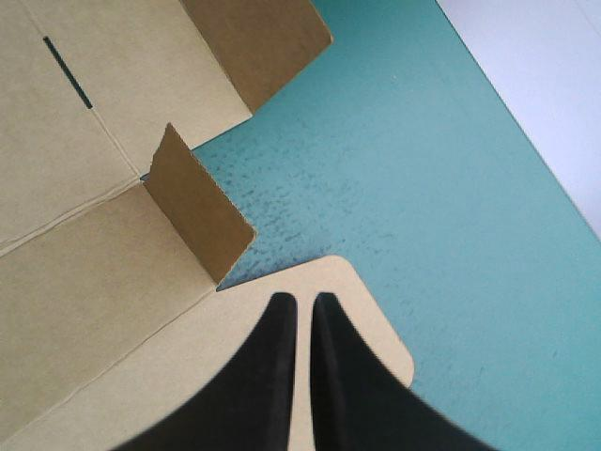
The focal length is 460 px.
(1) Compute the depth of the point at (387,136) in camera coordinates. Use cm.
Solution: About 43.7 cm.
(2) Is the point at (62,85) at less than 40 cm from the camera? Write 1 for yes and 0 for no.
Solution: 1
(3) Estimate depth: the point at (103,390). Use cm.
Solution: About 30.4 cm.
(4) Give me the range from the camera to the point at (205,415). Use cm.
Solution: About 6.7 cm.
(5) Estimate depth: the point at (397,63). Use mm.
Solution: About 463 mm.
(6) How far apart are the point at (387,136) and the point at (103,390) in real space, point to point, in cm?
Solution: About 30.9 cm.
